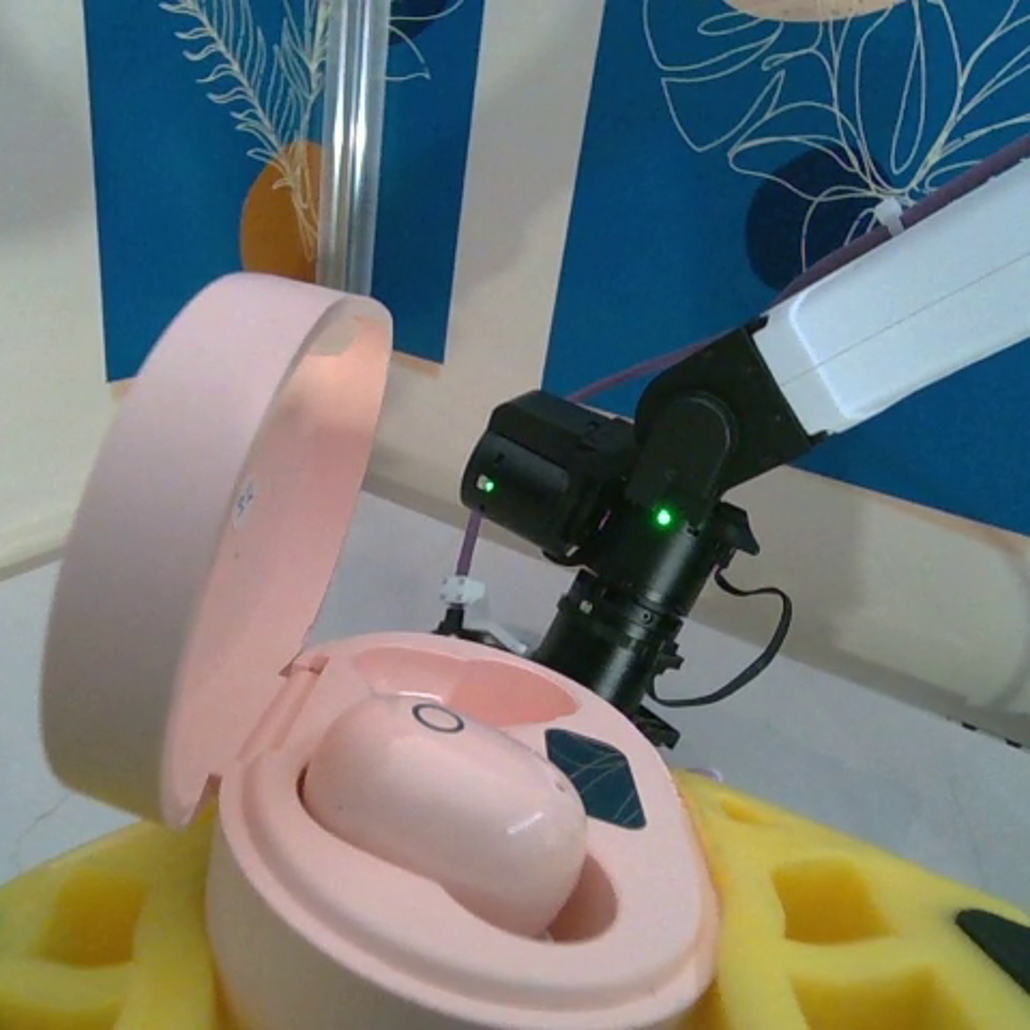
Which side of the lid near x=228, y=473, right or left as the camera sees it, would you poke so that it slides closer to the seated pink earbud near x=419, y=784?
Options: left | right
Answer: left
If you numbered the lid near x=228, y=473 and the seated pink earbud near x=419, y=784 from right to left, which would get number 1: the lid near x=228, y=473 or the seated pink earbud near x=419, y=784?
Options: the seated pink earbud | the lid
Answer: the seated pink earbud
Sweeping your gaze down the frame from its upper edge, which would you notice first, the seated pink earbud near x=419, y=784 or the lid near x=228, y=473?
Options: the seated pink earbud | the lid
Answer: the lid
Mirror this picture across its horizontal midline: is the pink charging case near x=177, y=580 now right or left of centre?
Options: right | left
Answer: left
